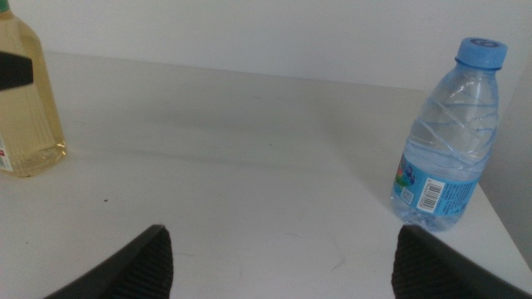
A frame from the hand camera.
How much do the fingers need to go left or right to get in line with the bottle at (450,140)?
13.7 cm to the right
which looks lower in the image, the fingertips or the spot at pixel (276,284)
the spot at pixel (276,284)
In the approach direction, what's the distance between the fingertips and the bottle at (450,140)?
18.1 cm
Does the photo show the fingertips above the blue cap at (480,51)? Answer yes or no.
no
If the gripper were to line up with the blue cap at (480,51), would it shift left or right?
right
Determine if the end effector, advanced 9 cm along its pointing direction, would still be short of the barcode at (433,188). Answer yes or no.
yes
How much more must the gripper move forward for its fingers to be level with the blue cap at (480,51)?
17.4 cm
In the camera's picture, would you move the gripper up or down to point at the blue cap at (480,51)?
up
